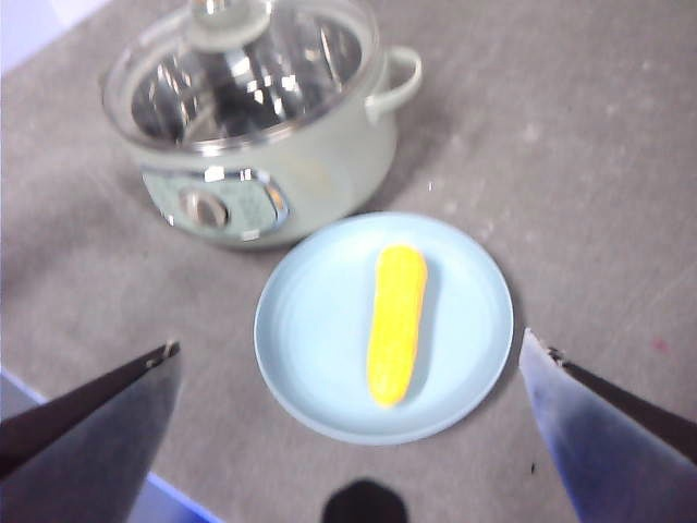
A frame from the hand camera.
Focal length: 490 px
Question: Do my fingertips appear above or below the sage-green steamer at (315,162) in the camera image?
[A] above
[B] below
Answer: [B] below

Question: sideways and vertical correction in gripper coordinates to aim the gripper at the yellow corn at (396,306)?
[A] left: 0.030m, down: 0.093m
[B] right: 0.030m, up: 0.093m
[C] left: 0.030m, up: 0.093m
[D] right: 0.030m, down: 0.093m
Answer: [D] right: 0.030m, down: 0.093m

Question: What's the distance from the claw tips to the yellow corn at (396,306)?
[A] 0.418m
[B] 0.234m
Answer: [B] 0.234m

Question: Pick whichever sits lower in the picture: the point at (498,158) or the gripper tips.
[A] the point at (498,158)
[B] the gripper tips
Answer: [B] the gripper tips

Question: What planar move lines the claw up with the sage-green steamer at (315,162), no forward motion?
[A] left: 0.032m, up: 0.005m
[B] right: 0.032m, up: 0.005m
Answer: [A] left: 0.032m, up: 0.005m

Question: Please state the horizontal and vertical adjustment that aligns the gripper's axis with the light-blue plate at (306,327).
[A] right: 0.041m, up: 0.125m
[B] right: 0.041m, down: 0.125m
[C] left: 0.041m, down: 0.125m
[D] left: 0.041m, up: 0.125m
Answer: [C] left: 0.041m, down: 0.125m

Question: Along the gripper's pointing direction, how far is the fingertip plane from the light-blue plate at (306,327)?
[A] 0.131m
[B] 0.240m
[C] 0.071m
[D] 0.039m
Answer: [B] 0.240m

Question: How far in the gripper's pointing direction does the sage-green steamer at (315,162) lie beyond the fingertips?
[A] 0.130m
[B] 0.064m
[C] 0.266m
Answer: [C] 0.266m

